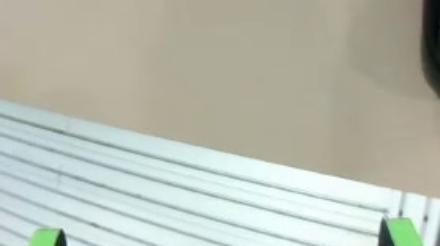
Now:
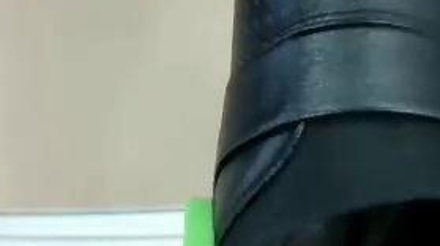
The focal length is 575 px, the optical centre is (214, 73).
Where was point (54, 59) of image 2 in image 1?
[200, 18]
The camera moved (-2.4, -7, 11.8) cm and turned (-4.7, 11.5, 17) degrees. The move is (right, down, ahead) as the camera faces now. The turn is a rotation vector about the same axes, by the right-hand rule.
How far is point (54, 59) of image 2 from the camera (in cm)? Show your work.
Match in image 1: (200, 18)
Lens distortion: small
With the camera's turn undone = (200, 18) rotated by (4.7, -11.5, -17) degrees = (60, -8)
Parallax in y = -8 - 59 = -67 px
Pixels from centre = -8 - 73 = -81 px
Depth = (focal length * move down - pixels from centre * move ahead) / parallax = (575 * (-7) - (-81) * 11.8) / (-67) = (-4025 - (-955.8)) / (-67) = -3069.2 / (-67) = 45.8 cm
